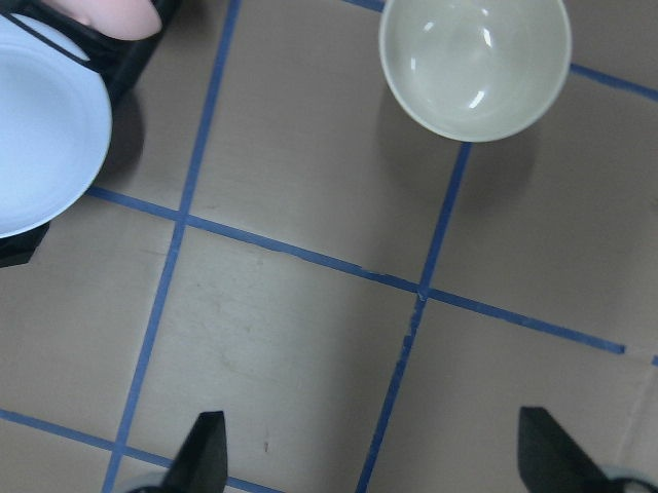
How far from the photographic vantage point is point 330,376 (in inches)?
18.37

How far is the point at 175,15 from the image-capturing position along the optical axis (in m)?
0.420

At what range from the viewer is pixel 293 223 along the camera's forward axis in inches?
17.67

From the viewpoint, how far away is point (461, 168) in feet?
1.458

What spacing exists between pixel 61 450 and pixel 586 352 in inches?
20.65

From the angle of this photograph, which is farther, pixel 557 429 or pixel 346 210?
pixel 346 210

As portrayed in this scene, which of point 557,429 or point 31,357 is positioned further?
point 31,357

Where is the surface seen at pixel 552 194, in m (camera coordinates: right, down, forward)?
(0.201, -0.047, 0.449)

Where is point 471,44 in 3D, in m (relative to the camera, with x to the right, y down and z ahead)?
(0.118, -0.177, 0.424)

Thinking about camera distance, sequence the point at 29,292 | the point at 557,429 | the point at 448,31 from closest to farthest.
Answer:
the point at 557,429
the point at 448,31
the point at 29,292

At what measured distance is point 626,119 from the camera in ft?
1.445

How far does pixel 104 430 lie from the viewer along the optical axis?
0.469 meters

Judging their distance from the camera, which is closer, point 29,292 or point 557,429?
point 557,429

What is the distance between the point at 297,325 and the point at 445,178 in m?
0.196

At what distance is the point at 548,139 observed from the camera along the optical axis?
0.442 meters

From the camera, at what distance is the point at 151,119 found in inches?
17.06

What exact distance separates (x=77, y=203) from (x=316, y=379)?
0.909 feet

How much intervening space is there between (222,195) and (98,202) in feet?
0.374

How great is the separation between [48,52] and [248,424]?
378mm

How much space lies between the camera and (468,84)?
428 millimetres

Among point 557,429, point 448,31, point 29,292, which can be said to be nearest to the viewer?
point 557,429

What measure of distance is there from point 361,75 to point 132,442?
1.363 ft

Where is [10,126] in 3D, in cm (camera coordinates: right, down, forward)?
(-28.5, -10.4, 41.8)
